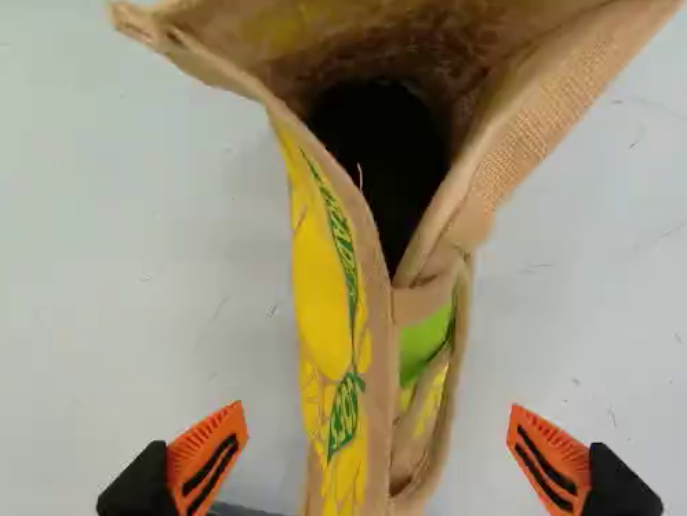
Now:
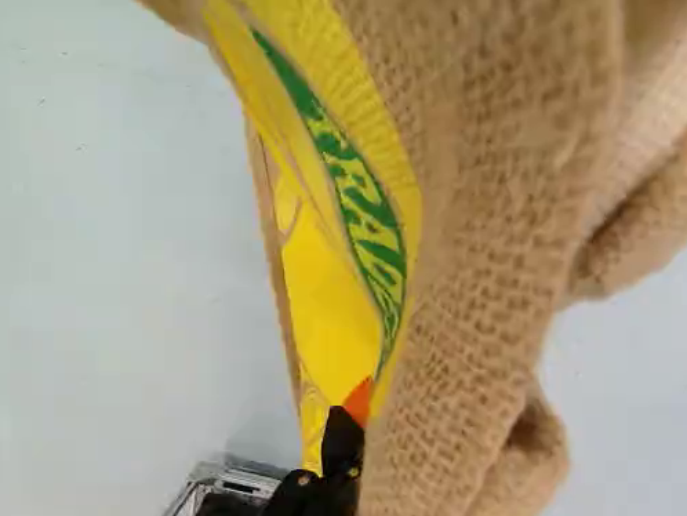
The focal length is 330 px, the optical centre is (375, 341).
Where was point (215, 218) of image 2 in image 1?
[141, 149]
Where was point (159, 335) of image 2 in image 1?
[73, 330]
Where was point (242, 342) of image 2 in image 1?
[192, 340]
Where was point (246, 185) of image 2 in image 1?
[185, 94]
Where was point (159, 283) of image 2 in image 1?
[66, 253]
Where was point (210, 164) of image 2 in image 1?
[129, 62]
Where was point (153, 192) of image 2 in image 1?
[48, 111]
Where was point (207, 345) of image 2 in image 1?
[142, 344]
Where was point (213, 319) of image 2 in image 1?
[148, 306]
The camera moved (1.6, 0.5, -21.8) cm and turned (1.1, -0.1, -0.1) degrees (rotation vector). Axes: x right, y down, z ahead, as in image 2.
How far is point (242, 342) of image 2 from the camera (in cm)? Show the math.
In image 1: (192, 340)
Lens distortion: small
Without the rotation = (192, 340) rotated by (-1.1, 0.1, 0.1) degrees = (193, 346)
Disparity in x = 193 − 242 = -49 px
Pixels from centre = 193 − 375 = -182 px
Depth = (focal length × move right − pixels from centre × move ahead) / disparity = (330 × 1.6 − (-182) × (-21.8)) / (-49) = (528 − 3967.6) / (-49) = -3439.6 / (-49) = 70.2 cm
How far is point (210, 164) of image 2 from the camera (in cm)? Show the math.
In image 1: (129, 62)
Lens distortion: too large to triangulate
Depth by eye ≈ 59.2 cm
